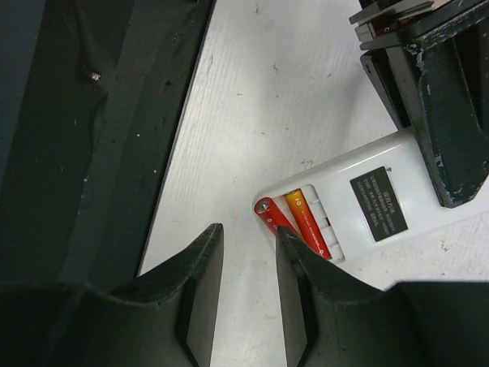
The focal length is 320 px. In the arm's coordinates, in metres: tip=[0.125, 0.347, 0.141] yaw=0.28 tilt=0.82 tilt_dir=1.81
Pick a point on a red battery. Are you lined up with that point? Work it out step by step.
Red battery: pixel (269, 213)
Where the gripper would land if lowered vertically: (244, 206)
Gap right in the picture ≈ 0.010 m
Gap up in the picture ≈ 0.010 m, ignoring height (the point only appears below the landing spot because of the viewpoint)
Picture right, in the arm's axes = (cos(yaw), sin(yaw)) = (cos(0.28), sin(0.28)) = (0.961, 0.276)
Picture up, in the arm's axes = (-sin(yaw), cos(yaw)) = (-0.276, 0.961)
Move = gap right × picture right + gap up × picture up = 0.010 × (0.961, 0.276) + 0.010 × (-0.276, 0.961) = (0.007, 0.012) m
Target = tip + move = (0.125, 0.347) + (0.007, 0.012) = (0.132, 0.359) m
Distance to move = √(0.007² + 0.012²) = 0.014 m
Lined up (within 0.02 m)? 0.014 < 0.02, so yes
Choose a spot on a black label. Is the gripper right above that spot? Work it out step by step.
Black label: pixel (372, 187)
Where the gripper would land if lowered vertically: (244, 206)
Gap right in the picture ≈ 0.059 m
Gap up in the picture ≈ 0.023 m
Picture right, in the arm's axes = (cos(yaw), sin(yaw)) = (cos(0.28), sin(0.28)) = (0.961, 0.276)
Picture up, in the arm's axes = (-sin(yaw), cos(yaw)) = (-0.276, 0.961)
Move = gap right × picture right + gap up × picture up = 0.059 × (0.961, 0.276) + 0.023 × (-0.276, 0.961) = (0.050, 0.038) m
Target = tip + move = (0.125, 0.347) + (0.050, 0.038) = (0.175, 0.385) m
Distance to move = √(0.050² + 0.038²) = 0.063 m
Lined up (within 0.02 m)? 0.063 ≥ 0.02, so no
